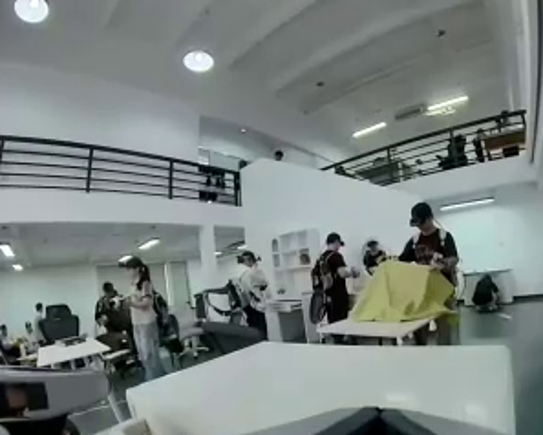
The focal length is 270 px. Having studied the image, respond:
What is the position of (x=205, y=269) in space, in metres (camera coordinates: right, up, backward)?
(-1.286, -0.963, -5.554)

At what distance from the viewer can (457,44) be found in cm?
440.1

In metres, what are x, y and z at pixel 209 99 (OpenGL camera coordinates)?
(-1.396, 2.479, -6.169)

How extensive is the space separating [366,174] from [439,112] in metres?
2.540

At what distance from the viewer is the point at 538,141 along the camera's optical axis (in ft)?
7.644

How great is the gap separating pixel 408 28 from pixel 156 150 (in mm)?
5190

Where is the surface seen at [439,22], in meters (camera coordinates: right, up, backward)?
(2.678, 3.810, -4.118)

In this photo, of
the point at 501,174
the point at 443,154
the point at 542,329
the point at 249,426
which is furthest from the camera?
the point at 443,154

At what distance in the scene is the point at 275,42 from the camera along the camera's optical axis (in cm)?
552.4

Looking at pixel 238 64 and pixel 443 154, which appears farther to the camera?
pixel 238 64

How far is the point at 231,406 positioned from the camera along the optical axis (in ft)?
0.775

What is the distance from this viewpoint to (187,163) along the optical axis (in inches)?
229.80

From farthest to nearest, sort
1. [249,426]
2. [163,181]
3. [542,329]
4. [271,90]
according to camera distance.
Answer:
[271,90] > [163,181] > [542,329] > [249,426]

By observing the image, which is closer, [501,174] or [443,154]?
[501,174]

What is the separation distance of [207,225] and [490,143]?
554.3 cm

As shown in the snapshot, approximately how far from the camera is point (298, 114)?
7345 mm

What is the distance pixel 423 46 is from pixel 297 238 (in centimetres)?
457.1

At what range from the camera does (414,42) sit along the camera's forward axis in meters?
4.717

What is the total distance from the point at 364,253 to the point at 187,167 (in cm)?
394.3

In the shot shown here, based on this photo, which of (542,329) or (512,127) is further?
(512,127)

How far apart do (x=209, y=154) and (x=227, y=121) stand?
0.793m

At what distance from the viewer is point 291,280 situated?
4761 mm

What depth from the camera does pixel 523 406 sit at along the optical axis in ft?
3.412
